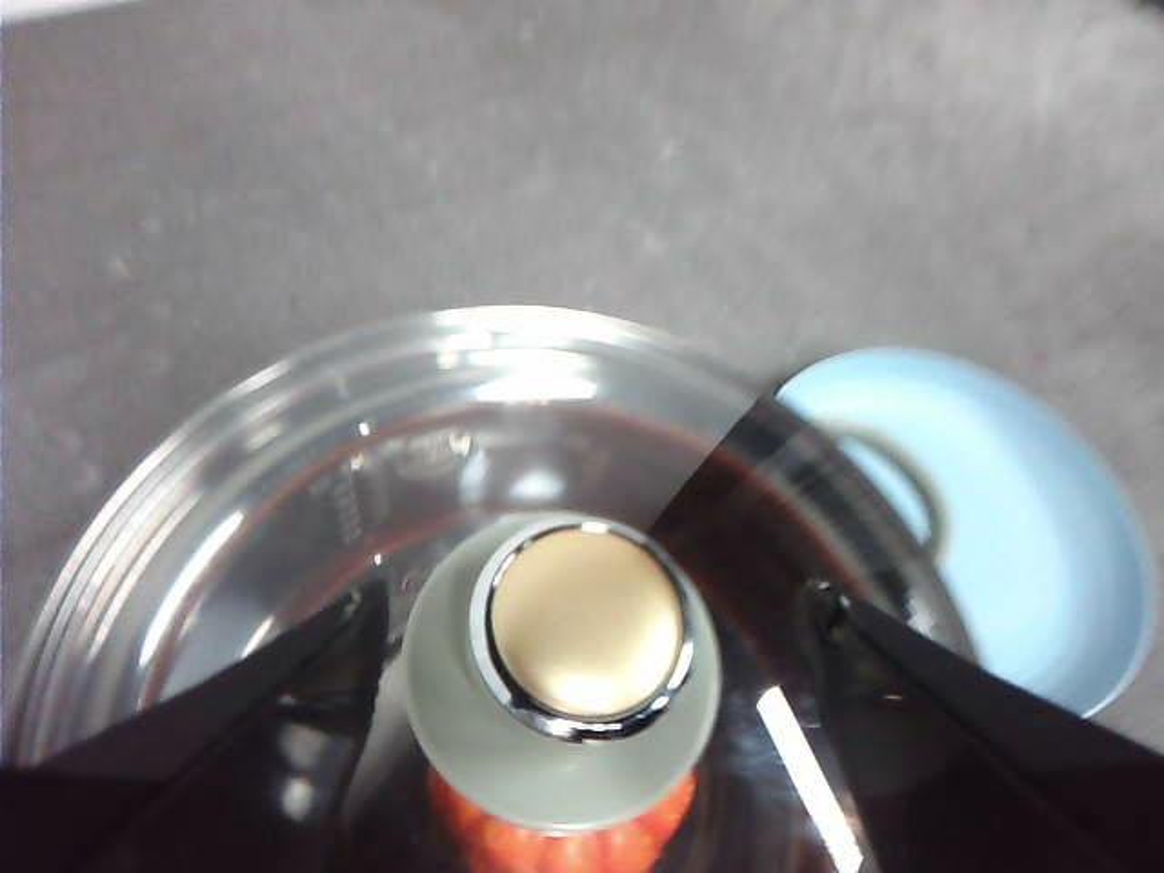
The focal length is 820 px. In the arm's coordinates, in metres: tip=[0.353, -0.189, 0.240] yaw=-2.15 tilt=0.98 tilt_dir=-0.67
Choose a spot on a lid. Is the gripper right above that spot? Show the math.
Lid: at (592, 528)
Going straight down, the gripper lands at: (573, 677)
Error right in the image ≈ 0.004 m
Error up in the image ≈ 0.032 m
Image right, in the arm's axes = (cos(yaw), sin(yaw)) = (cos(-2.15), sin(-2.15)) = (-0.547, -0.837)
Image up, in the arm's axes = (-sin(yaw), cos(yaw)) = (0.837, -0.547)
Move = error right * image right + error up * image up = 0.004 * (-0.547, -0.837) + 0.032 * (0.837, -0.547) = (0.025, -0.021) m
Target = tip + move = (0.353, -0.189) + (0.025, -0.021) = (0.378, -0.210) m
Length of the move = sqrt(0.025^2 + (-0.021)^2) = 0.033 m
Lined up (within 0.02 m)? 0.033 >= 0.02, so no
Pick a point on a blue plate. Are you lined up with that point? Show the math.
Blue plate: at (1028, 526)
Going straight down, the gripper lands at: (573, 677)
Error right in the image ≈ 0.259 m
Error up in the image ≈ 0.157 m
Image right, in the arm's axes = (cos(yaw), sin(yaw)) = (cos(-2.15), sin(-2.15)) = (-0.547, -0.837)
Image up, in the arm's axes = (-sin(yaw), cos(yaw)) = (0.837, -0.547)
Move = error right * image right + error up * image up = 0.259 * (-0.547, -0.837) + 0.157 * (0.837, -0.547) = (-0.010, -0.303) m
Target = tip + move = (0.353, -0.189) + (-0.010, -0.303) = (0.343, -0.492) m
Length of the move = sqrt((-0.010)^2 + (-0.303)^2) = 0.303 m
Lined up (within 0.02 m)? 0.303 >= 0.02, so no
